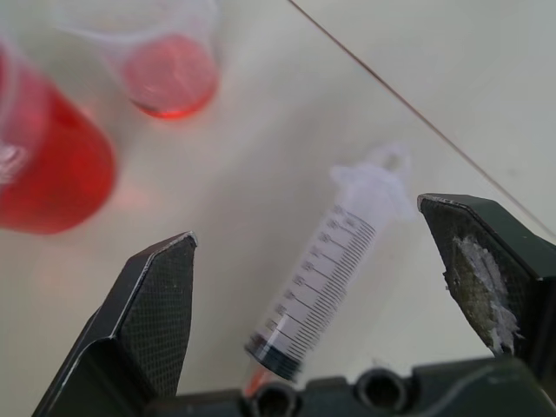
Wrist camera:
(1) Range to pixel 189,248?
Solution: 9.9cm
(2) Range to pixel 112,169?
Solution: 21.7cm
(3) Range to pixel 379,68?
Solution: 26.0cm
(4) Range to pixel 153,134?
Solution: 22.5cm
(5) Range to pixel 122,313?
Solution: 6.2cm
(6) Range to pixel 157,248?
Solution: 8.5cm
